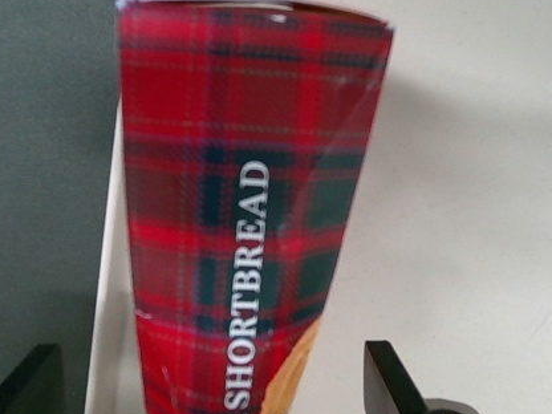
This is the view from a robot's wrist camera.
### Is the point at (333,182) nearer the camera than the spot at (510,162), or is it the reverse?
the point at (333,182)

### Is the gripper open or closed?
Open

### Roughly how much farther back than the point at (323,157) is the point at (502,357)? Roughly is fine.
15 centimetres

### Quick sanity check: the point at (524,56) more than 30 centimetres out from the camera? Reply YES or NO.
NO

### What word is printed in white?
SHORTBREAD

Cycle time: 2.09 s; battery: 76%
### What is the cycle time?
The cycle time is 2.09 s.

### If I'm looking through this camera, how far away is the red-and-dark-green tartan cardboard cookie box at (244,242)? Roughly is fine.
8 centimetres

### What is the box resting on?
A white surface

